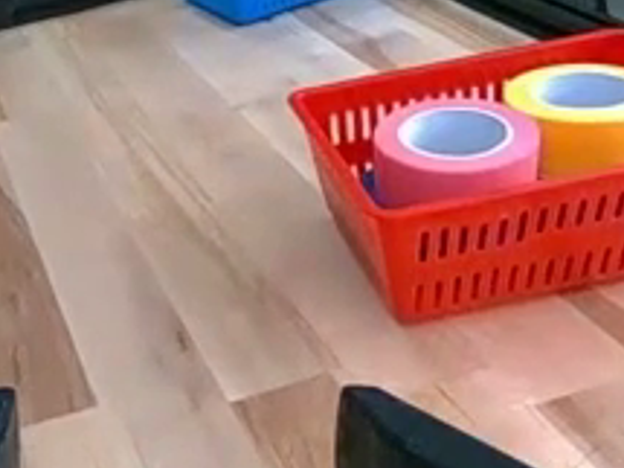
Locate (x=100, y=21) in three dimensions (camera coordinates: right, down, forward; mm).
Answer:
(-159, -160, 699)

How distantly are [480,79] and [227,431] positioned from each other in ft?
0.662

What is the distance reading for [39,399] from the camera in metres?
0.337

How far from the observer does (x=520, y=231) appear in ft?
1.173

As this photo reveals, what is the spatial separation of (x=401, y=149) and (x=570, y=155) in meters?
0.065

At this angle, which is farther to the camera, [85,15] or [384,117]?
[85,15]

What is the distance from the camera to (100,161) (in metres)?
0.500

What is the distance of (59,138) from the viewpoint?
0.528 m

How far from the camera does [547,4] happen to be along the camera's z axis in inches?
24.03

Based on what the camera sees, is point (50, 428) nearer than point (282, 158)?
Yes

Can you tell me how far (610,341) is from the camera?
0.358 meters

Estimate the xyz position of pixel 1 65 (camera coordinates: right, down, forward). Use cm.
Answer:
(-21.7, -11.9, 63.8)

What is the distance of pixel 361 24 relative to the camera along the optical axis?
64.5 cm

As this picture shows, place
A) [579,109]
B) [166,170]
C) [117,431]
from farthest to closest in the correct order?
[166,170] → [579,109] → [117,431]

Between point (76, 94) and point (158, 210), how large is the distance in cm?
16.8

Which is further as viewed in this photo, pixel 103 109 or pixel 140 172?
pixel 103 109

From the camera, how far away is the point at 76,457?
31.2cm

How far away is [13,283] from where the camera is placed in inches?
15.90

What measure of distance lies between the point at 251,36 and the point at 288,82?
0.088 metres

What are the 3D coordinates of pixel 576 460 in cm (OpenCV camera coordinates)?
(7.8, 6.9, 31.0)

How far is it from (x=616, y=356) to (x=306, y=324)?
0.350 feet

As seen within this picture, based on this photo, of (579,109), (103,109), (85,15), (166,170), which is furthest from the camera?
(85,15)

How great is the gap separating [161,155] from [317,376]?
0.655 feet
